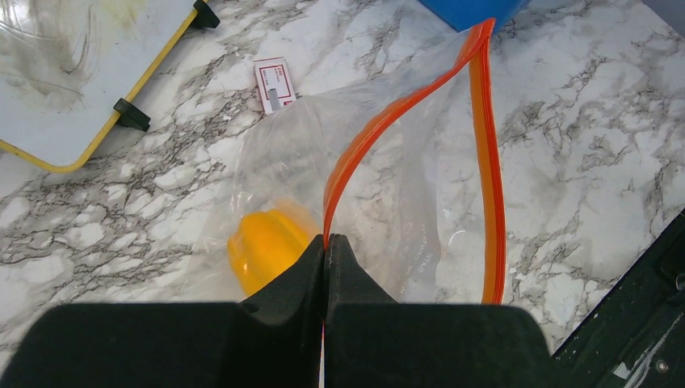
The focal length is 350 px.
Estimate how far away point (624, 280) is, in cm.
38.2
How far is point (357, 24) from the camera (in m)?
0.447
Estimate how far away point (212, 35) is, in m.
0.411
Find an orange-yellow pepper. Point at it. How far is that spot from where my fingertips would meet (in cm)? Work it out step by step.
Where the fingertips would meet: at (328, 242), depth: about 14.9 cm
Orange-yellow pepper: at (272, 238), depth: about 29.8 cm
Forward = object depth - fingertip depth = 29.8 - 14.9 = 14.9 cm
Right of the fingertips: about -5.5 cm
Down from the fingertips: about 1.5 cm
Distance = sqrt(forward^2 + right^2 + down^2) = sqrt(14.9^2 + (-5.5)^2 + 1.5^2) = 16.0 cm
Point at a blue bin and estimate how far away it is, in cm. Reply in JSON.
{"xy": [464, 16], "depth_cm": 43.9}
